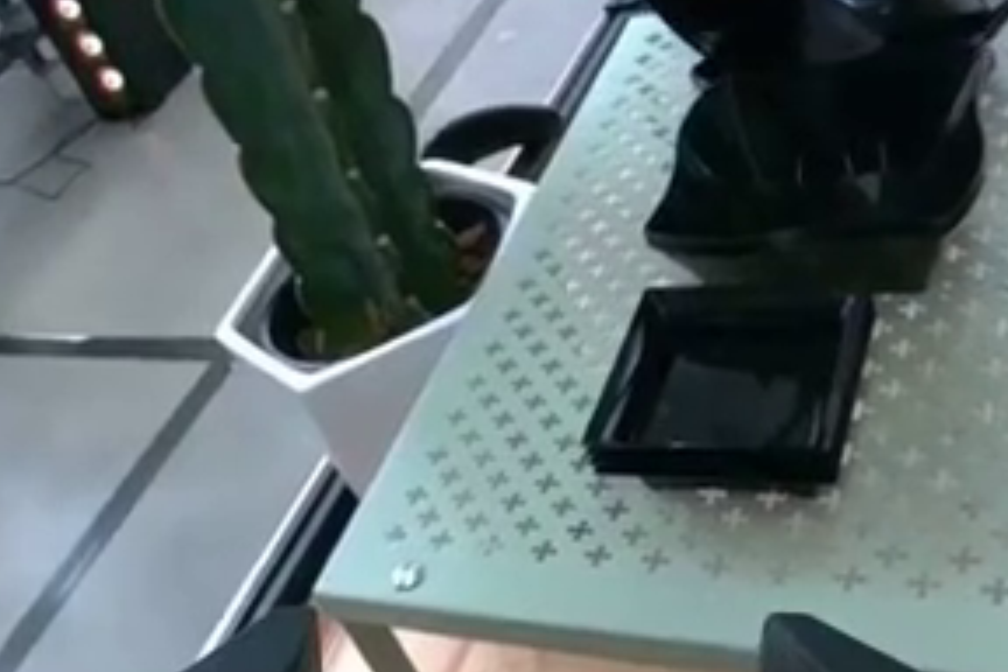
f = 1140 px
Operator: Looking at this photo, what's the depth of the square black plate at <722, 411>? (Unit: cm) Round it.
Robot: Roughly 29 centimeters from the viewpoint.
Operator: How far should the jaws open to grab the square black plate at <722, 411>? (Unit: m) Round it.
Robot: Close to 0.06 meters.
